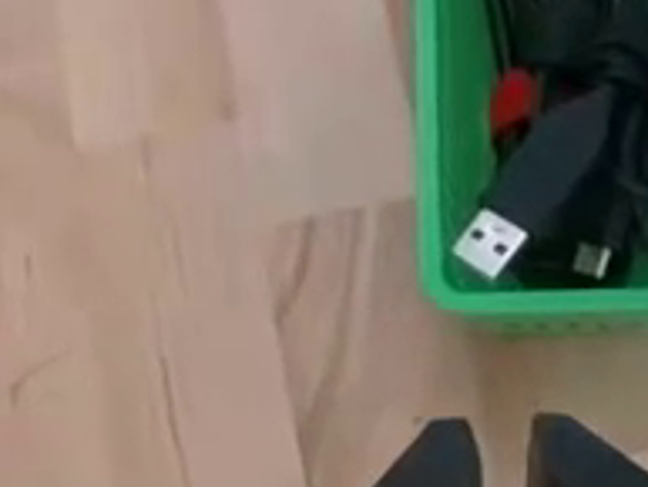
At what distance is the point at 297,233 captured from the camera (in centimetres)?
28.6

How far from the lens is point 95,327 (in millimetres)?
282

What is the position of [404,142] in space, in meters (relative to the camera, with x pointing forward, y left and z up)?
(0.294, -0.022, 0.027)

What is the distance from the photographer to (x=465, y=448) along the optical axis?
9.4 centimetres

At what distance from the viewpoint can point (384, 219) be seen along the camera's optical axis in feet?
0.936

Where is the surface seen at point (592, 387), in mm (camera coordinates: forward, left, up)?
(262, -66, -35)

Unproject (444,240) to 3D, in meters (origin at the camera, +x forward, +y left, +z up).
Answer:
(0.226, -0.026, 0.001)

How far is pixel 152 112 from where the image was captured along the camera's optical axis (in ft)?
1.001

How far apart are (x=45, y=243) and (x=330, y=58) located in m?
0.092

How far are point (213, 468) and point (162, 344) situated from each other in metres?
0.035

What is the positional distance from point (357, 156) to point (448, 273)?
0.078 m

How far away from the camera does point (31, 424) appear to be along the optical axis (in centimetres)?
27.3

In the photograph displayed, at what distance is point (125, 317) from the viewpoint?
0.924 feet

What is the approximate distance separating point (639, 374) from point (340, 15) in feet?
0.429

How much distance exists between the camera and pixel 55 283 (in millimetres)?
288

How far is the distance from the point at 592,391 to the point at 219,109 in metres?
0.126

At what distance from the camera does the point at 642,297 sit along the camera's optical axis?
0.693 feet
